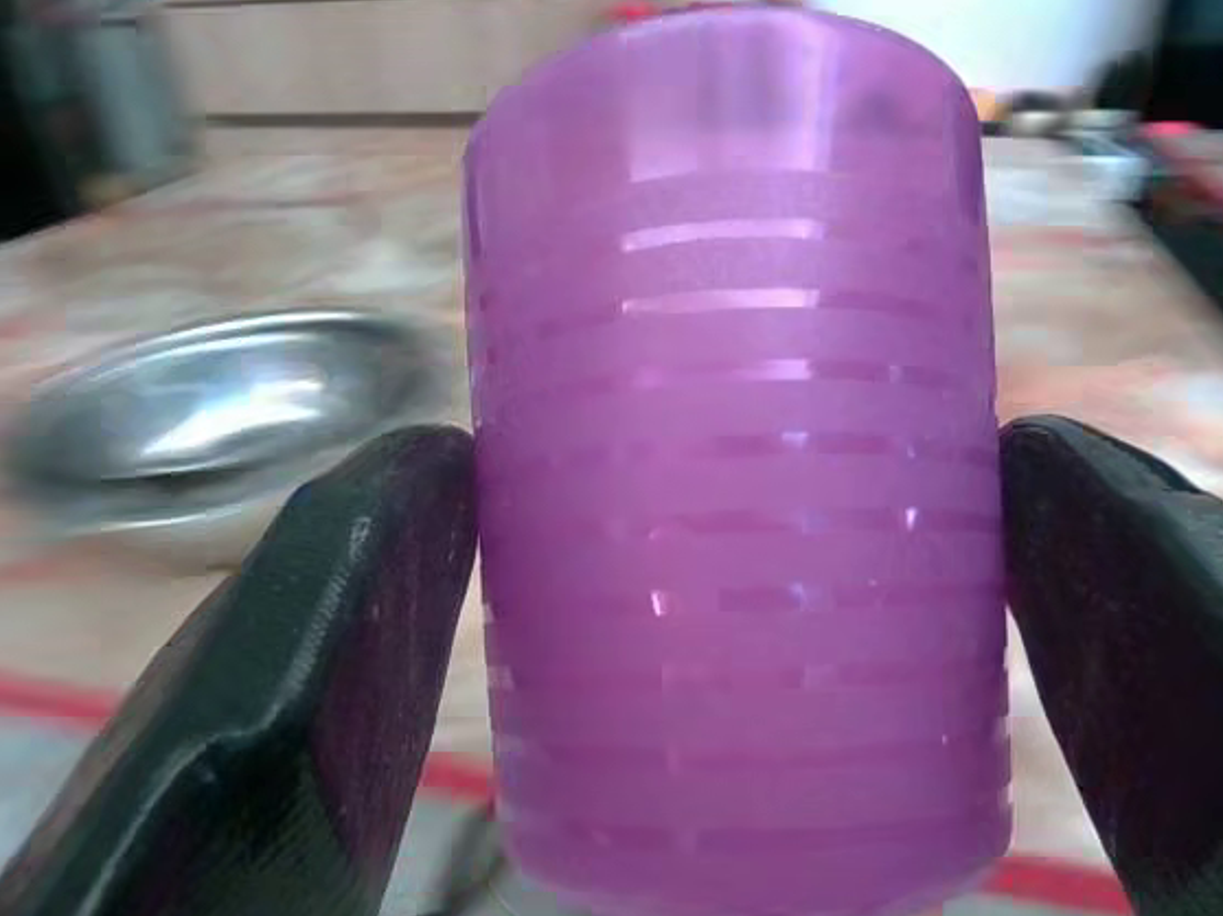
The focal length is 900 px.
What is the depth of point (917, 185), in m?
0.089
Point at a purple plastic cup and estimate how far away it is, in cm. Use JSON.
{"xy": [733, 323], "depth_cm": 8.3}
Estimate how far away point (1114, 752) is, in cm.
7.5
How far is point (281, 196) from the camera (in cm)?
90.3
